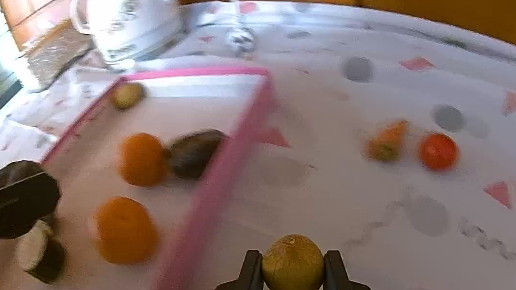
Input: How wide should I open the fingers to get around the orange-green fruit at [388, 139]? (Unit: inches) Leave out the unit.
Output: 0.9
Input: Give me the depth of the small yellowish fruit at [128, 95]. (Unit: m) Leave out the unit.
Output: 0.279
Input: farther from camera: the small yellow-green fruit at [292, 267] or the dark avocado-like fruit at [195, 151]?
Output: dark avocado-like fruit
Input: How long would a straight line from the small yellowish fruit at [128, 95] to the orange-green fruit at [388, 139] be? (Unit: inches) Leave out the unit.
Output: 10.5
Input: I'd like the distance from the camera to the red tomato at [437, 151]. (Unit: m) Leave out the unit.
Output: 0.194
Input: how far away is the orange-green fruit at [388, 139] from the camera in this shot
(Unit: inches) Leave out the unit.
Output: 8.1
